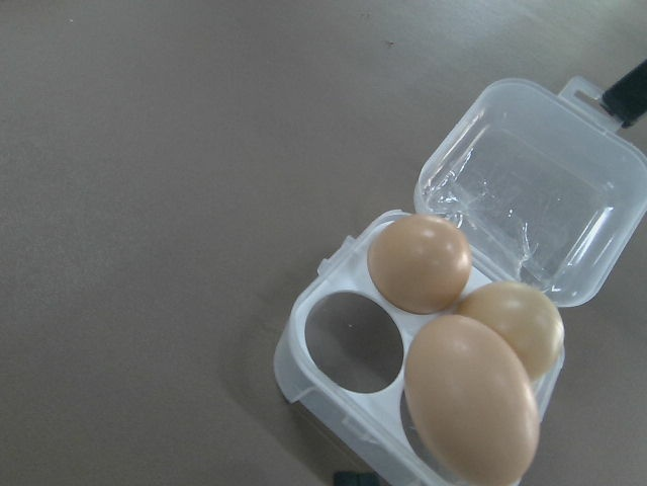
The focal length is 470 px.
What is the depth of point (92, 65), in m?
0.263
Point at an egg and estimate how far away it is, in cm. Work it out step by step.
Pixel: (468, 390)
Opposite edges: (416, 430), (526, 374)
Size in the image = √((526 − 416)² + (430 − 374)²) = 123 px
Actual size ≈ 4.0 cm
Depth = focal length × actual size / size in the image = 470 × 4.0 / 123 = 15.3 cm
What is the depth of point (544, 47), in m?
0.493
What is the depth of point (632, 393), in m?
0.256
